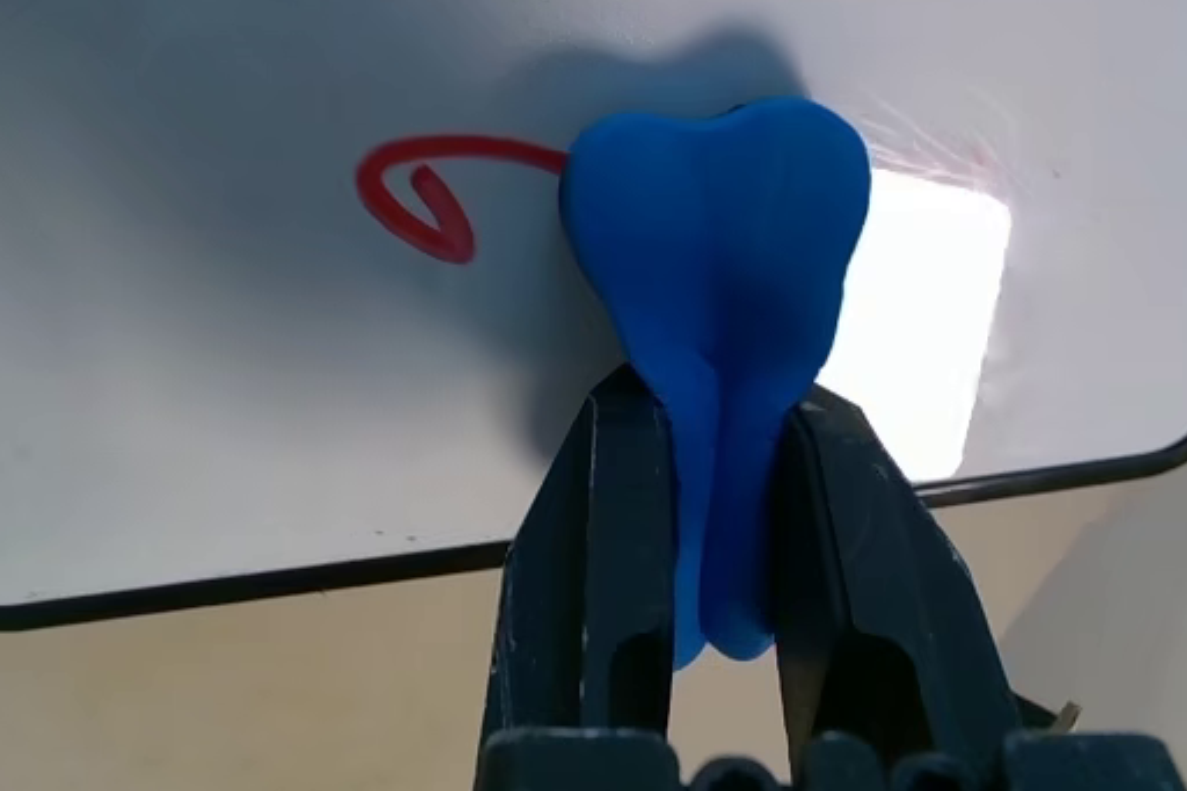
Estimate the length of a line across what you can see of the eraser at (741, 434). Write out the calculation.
Physical size ≈ 6.6 cm
Edge pixels: (708, 119), (764, 649)
Size in pixels = √((764 - 708)² + (649 - 119)²) = 533 px
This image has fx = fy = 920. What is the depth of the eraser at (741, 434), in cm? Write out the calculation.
Distance from the camera = focal length · physical size / size in pixels = 920 · 6.6 / 533 = 11.4 cm
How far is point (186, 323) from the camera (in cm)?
12.5
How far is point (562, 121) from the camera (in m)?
0.119
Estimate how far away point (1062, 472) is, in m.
0.158
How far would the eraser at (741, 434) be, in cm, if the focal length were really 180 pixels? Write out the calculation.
Distance from the camera = focal length · physical size / size in pixels = 180 · 6.6 / 533 = 2.2 cm
